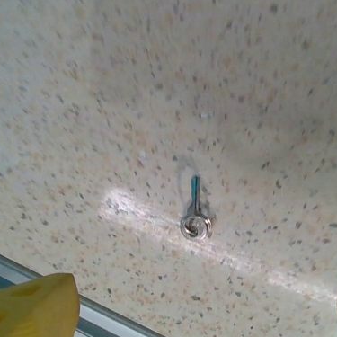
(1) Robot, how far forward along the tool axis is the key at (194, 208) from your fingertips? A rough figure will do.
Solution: Approx. 9cm.
